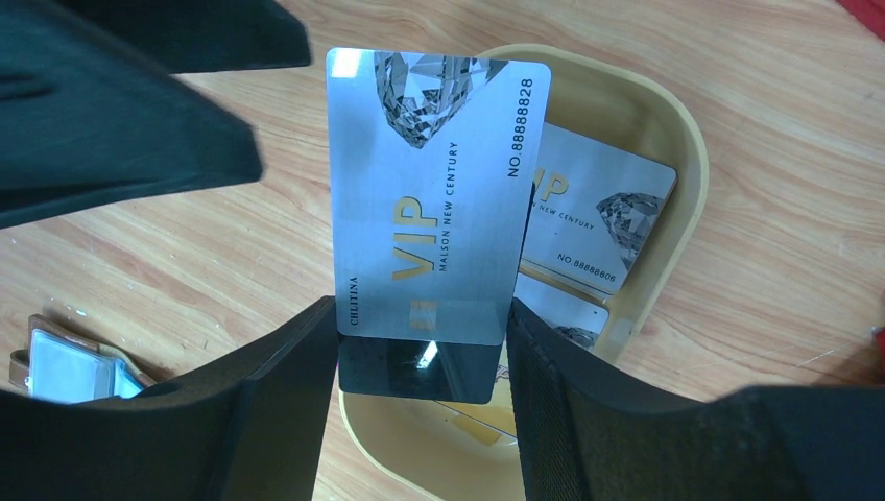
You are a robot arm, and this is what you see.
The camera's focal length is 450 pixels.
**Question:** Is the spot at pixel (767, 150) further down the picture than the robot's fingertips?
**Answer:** No.

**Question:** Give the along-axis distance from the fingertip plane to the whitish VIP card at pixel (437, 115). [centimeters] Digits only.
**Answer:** 1.5

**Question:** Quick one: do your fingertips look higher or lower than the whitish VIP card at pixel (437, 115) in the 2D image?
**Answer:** Lower.

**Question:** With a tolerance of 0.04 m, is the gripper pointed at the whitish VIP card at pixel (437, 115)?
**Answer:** No.

